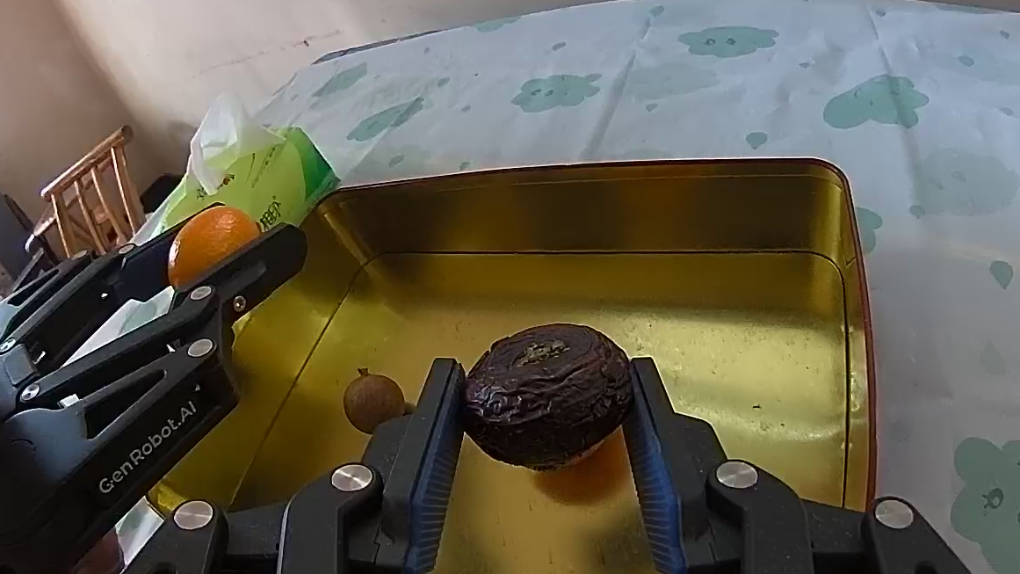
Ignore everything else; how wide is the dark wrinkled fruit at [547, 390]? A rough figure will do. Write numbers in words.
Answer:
Three centimetres
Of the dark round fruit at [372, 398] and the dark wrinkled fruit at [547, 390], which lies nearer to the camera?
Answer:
The dark wrinkled fruit
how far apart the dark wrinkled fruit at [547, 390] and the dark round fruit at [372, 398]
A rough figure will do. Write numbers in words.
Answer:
Eleven centimetres
